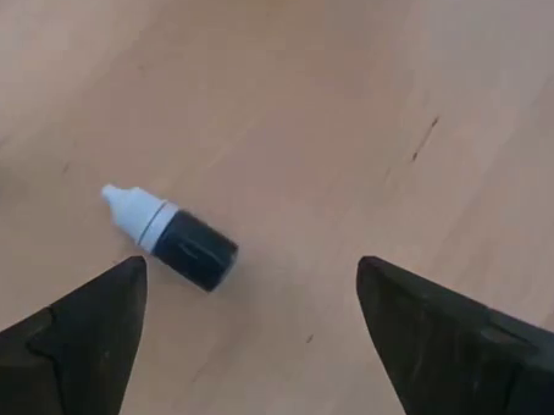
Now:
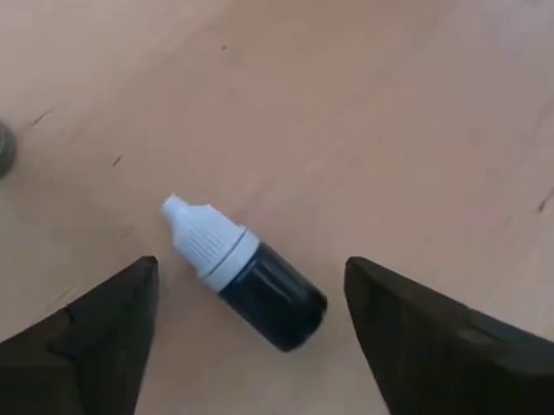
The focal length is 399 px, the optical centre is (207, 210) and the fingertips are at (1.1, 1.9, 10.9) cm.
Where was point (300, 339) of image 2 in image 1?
[220, 281]
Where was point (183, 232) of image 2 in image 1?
[118, 212]
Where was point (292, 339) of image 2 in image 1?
[213, 281]
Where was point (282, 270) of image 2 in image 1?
[198, 228]
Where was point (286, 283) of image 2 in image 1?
[202, 238]
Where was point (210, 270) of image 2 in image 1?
[141, 236]
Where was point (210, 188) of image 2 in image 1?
[140, 176]
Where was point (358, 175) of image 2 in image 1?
[259, 150]
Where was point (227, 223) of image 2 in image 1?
[151, 199]
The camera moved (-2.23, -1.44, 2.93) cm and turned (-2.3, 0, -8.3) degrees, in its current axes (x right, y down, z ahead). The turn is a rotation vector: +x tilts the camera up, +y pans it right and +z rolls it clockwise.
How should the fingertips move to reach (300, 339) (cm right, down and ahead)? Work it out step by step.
In image 1: (220, 281)
Lens distortion: small
Corrected for the turn = (220, 281) rotated by (2.3, 0, 8.3) degrees = (211, 266)
Disparity in x = 211 - 300 = -89 px
Pixels from centre = 211 - 207 = 4 px
Depth = (focal length · move right - pixels from centre · move ahead) / disparity = (399 · (-2.23) - 4 · 2.93) / (-89) = (-889.77 - 11.72) / (-89) = -901.49 / (-89) = 10.1 cm
Right of the camera = (x - centre x) · depth / focal length = (300 - 207) · 10.1 / 399 = 2.4 cm
Down from the camera = (y - centre y) · depth / focal length = (339 - 210) · 10.1 / 399 = 3.3 cm
Offset = (right, down, depth) - fingertips = (2.4, 3.3, 10.1) - (1.1, 1.9, 10.9) = (1.3, 1.4, -0.8) cm
If I closed now, would that point be between the fingertips? maybe
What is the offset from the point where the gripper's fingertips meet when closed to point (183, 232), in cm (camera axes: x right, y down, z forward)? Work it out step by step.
In image 1: (118, 212)
Lens distortion: small
Corrected for the turn = (118, 212) rotated by (2.3, 0, 8.3) degrees = (120, 183)
Disparity in x = 120 - 183 = -63 px
Pixels from centre = 120 - 207 = -87 px
Depth = (focal length · move right - pixels from centre · move ahead) / disparity = (399 · (-2.23) - (-87) · 2.93) / (-63) = (-889.77 - (-254.91)) / (-63) = -634.86 / (-63) = 10.1 cm
Right of the camera = (x - centre x) · depth / focal length = (183 - 207) · 10.1 / 399 = -0.6 cm
Down from the camera = (y - centre y) · depth / focal length = (232 - 210) · 10.1 / 399 = 0.6 cm
Offset = (right, down, depth) - fingertips = (-0.6, 0.6, 10.1) - (1.1, 1.9, 10.9) = (-1.7, -1.3, -0.8) cm
If I closed now, would that point be between the fingertips? maybe
